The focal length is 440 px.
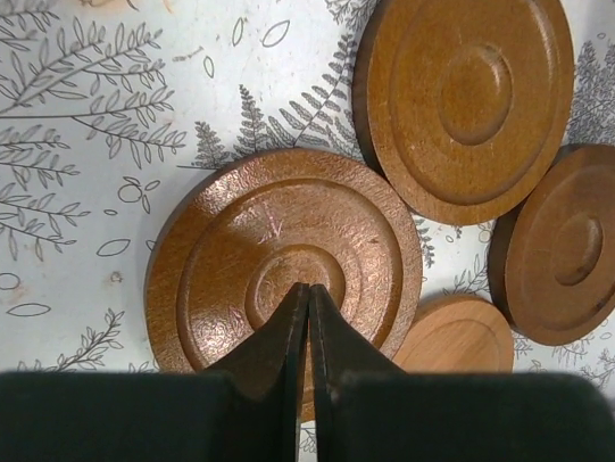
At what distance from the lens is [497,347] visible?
22.4 cm

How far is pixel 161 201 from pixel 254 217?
31 mm

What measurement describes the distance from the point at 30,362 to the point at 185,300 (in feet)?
0.175

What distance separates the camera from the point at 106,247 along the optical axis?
14.5 cm

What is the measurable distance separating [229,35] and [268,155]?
0.135 ft

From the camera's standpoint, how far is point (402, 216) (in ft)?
0.577

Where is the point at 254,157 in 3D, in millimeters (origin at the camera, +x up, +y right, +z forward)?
(24, -17, 146)

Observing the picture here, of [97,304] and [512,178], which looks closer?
[97,304]

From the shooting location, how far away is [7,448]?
0.030 meters

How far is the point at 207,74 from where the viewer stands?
0.146 meters

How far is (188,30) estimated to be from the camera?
0.140 meters

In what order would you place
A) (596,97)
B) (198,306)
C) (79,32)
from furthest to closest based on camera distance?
(596,97)
(198,306)
(79,32)

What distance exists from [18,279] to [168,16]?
0.307ft

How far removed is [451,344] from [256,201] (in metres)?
0.123

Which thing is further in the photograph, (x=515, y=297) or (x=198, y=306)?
(x=515, y=297)

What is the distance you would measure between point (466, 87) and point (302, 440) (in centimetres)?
15.8

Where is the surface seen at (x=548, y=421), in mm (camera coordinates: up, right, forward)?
(-14, 17, 31)

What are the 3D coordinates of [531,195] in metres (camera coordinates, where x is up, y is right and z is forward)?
(0.017, 0.105, 0.204)

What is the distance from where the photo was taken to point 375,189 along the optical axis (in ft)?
0.553

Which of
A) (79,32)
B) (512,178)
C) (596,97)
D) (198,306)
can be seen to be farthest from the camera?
(596,97)

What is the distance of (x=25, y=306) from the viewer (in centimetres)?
14.0

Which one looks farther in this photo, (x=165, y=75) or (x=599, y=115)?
(x=599, y=115)

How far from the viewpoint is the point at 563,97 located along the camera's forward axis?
197mm
